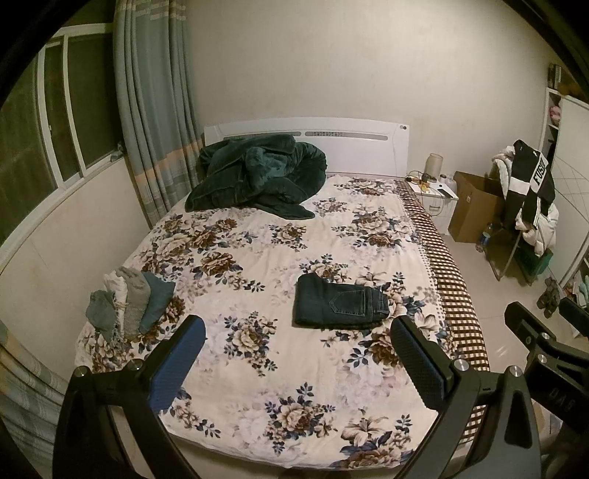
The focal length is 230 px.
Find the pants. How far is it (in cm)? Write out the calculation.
Position in the image: (339, 306)
Edge pixels: (294, 298), (388, 309)
Apparent size = sqrt((388 - 294)^2 + (309 - 298)^2) = 95 px
Actual size ≈ 33.1 cm
Depth = focal length * actual size / apparent size = 230 * 33.1 / 95 = 80.1 cm
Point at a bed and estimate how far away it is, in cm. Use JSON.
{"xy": [258, 236], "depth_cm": 111.6}
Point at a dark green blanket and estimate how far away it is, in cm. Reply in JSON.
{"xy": [258, 177], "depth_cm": 122.8}
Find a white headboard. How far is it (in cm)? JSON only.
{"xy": [331, 136], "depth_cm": 163.0}
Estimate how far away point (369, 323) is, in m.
0.697
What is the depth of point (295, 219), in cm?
122.5
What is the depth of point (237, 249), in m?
1.048
